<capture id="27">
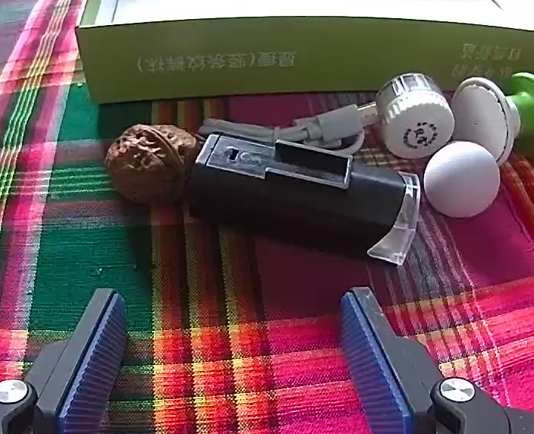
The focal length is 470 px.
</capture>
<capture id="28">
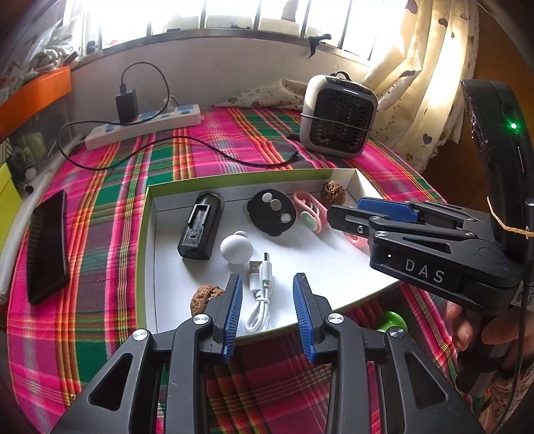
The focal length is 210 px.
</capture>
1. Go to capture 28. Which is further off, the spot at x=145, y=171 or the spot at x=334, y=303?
the spot at x=145, y=171
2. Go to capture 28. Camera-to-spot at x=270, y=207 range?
19.0 cm
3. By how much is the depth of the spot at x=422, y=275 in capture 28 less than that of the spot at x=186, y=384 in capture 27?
4.4 cm
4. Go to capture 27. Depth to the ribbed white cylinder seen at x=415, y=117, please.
15.1 cm
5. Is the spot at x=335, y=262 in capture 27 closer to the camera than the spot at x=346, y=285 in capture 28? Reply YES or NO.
YES
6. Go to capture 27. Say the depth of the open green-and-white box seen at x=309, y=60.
17.0 cm
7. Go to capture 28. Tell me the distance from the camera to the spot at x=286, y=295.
15.7 cm
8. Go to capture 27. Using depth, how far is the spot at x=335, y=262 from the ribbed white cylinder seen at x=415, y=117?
5.7 cm
